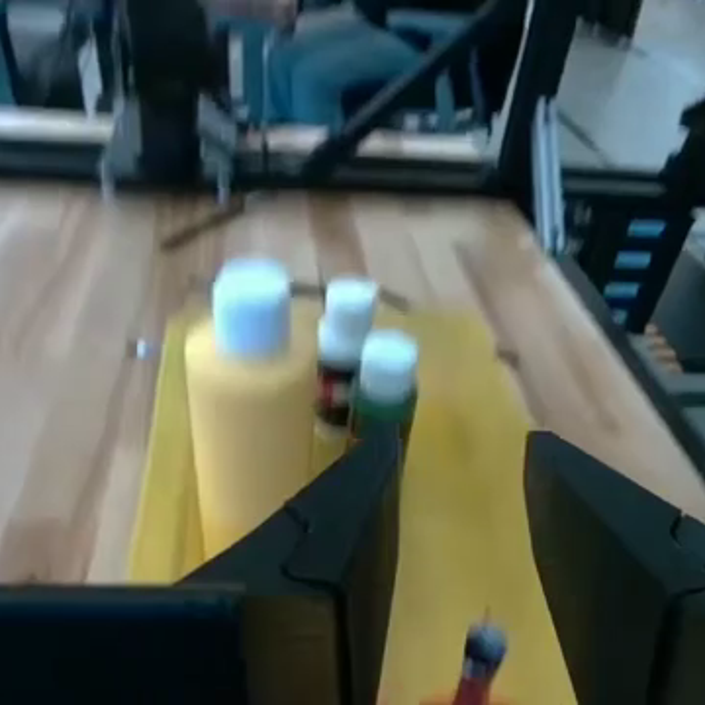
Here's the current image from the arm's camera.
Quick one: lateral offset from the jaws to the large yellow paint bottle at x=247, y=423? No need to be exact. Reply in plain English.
Lining my fingers up with the large yellow paint bottle at x=247, y=423 takes a sideways move of 70 mm left.
